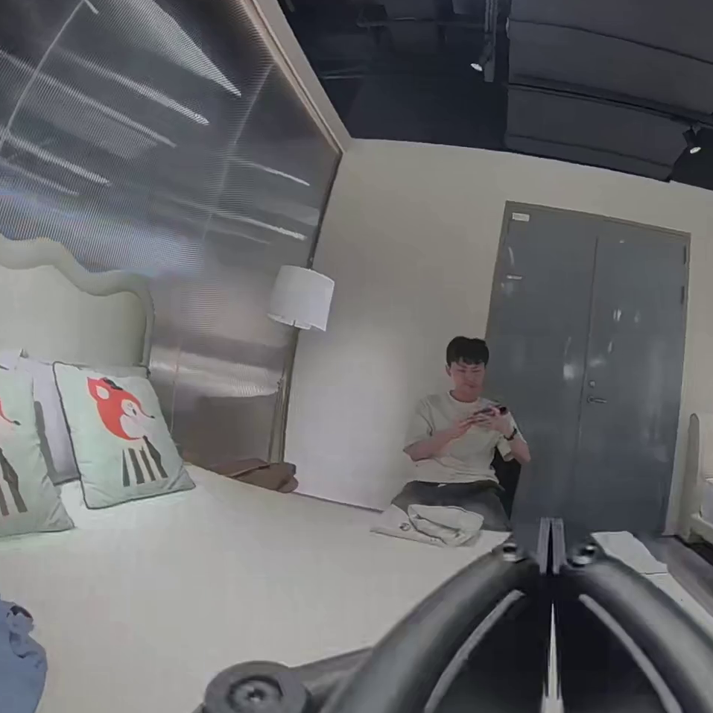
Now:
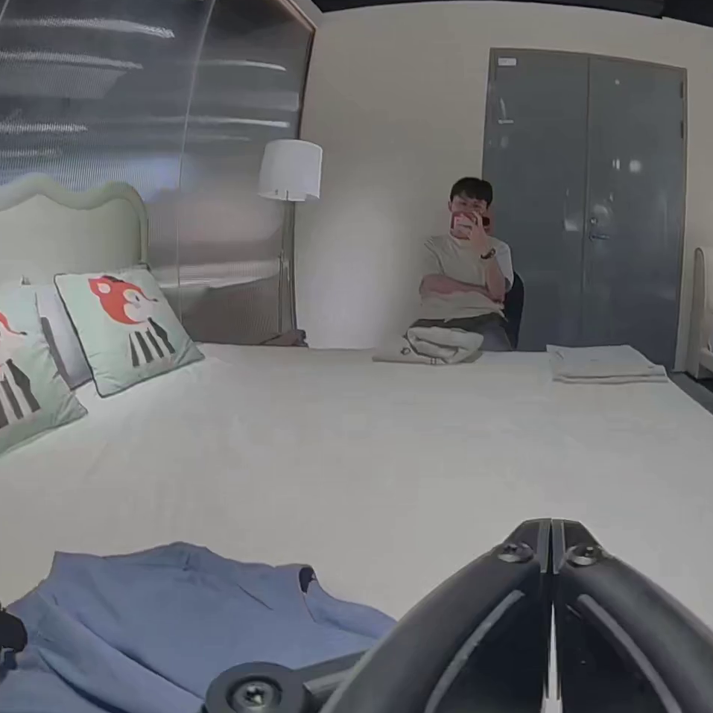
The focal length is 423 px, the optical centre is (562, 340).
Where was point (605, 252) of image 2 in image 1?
[601, 414]
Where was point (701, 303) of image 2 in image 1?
[694, 469]
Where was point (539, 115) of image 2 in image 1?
[546, 274]
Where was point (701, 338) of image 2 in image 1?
[693, 504]
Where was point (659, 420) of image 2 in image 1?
hidden
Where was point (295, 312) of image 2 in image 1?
[285, 441]
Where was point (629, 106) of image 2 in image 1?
[634, 270]
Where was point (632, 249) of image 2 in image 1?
[628, 413]
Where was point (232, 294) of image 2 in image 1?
[226, 409]
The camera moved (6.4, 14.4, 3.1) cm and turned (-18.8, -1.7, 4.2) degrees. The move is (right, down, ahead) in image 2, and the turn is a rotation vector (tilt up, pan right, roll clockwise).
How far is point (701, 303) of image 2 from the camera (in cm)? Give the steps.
Match in image 1: (694, 469)
Lens distortion: too large to triangulate
Estimated depth ≈ 287.5 cm
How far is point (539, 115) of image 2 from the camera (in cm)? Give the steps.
Match in image 1: (546, 274)
Lens distortion: too large to triangulate
Estimated depth ≈ 265.9 cm
